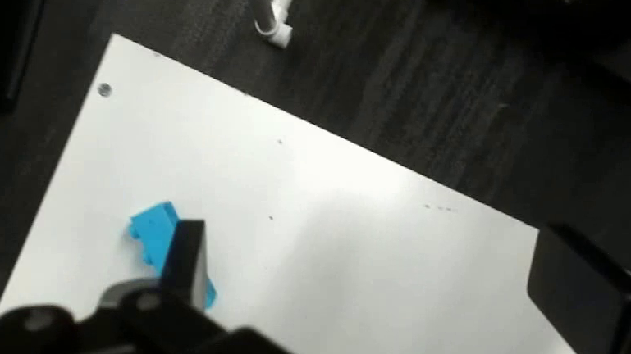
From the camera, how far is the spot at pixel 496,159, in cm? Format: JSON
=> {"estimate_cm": 120.1}
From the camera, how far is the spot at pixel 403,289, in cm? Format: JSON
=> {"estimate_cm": 36.4}
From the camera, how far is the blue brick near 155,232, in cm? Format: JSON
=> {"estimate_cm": 32.3}
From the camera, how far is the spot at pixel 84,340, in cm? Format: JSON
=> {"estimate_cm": 10.5}
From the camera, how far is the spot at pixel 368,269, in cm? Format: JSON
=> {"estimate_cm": 36.3}
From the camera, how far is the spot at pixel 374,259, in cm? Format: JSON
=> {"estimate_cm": 36.3}
